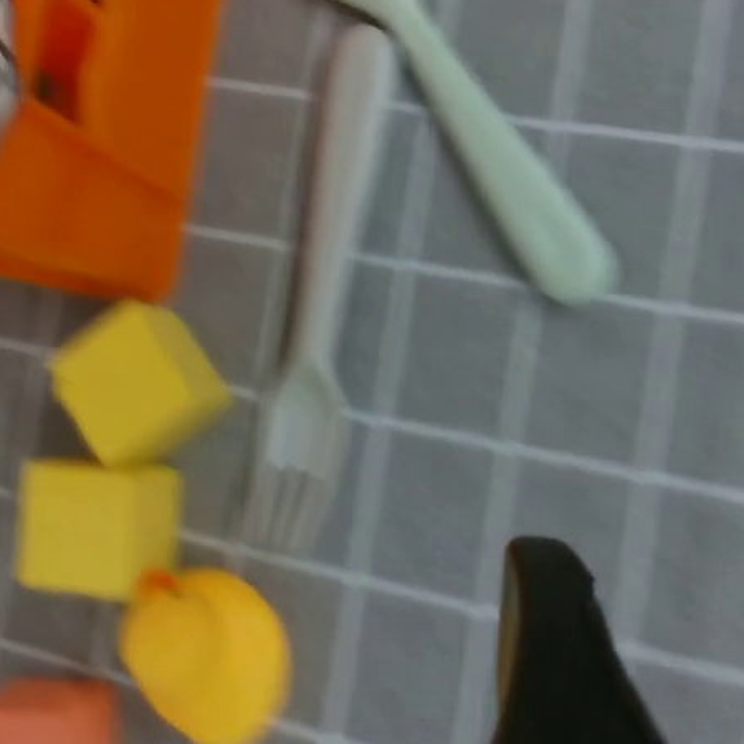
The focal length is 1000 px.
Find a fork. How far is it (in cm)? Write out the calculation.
Position in the image: (301, 450)
Opposite edges: (285, 549), (365, 26)
Apparent size = √((365 − 285)² + (549 − 26)²) = 529 px
Real size ≈ 17.0 cm
Distance from the camera = focal length × real size / apparent size = 1000 × 17.0 / 529 = 32.1 cm
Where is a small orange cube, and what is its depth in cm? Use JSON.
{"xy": [33, 711], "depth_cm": 31.2}
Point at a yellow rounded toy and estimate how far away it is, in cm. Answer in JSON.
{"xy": [202, 640], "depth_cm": 29.8}
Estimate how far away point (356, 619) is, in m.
0.319
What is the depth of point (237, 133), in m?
0.330
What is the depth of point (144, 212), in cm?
29.8
